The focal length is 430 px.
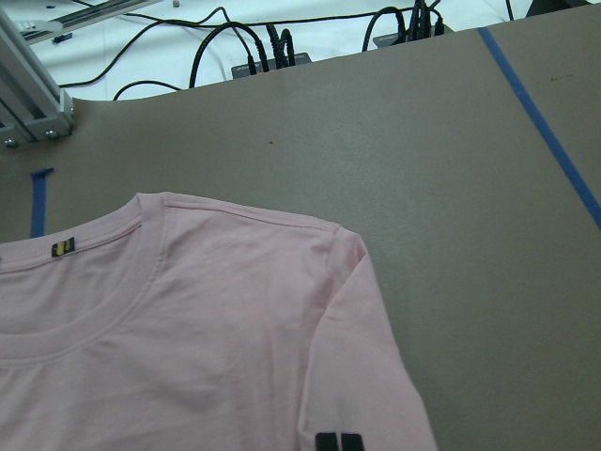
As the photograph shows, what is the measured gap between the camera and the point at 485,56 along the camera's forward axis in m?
0.386

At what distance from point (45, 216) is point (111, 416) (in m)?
0.160

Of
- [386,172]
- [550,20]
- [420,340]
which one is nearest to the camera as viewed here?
[420,340]

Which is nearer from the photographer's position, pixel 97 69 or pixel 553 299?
pixel 553 299

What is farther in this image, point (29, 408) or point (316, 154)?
point (316, 154)

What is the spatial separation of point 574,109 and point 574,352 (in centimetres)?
20.2

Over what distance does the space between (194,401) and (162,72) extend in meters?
0.419

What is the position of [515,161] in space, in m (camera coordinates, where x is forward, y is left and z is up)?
(0.334, -0.164, 0.048)

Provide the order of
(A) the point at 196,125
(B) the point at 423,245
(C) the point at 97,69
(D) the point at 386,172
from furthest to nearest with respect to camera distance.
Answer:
(C) the point at 97,69 > (A) the point at 196,125 > (D) the point at 386,172 > (B) the point at 423,245

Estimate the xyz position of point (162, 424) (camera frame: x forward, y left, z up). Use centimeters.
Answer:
(25.8, 8.2, -11.9)

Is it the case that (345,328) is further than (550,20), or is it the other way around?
(550,20)

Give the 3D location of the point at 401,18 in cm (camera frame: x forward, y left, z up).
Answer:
(47.2, -10.8, 22.4)

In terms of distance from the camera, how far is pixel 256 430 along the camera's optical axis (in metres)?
0.254

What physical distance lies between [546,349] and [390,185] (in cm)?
14.9

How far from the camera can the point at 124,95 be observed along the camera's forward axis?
0.525 meters

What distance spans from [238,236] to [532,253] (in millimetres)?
206

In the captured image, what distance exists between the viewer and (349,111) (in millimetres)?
364

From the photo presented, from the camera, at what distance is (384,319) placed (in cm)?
25.8

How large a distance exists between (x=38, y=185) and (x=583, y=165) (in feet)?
1.385

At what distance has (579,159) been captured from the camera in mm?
332

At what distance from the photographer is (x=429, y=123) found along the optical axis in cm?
35.4

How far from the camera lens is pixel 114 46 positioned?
56.6 cm

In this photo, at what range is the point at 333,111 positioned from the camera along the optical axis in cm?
36.4
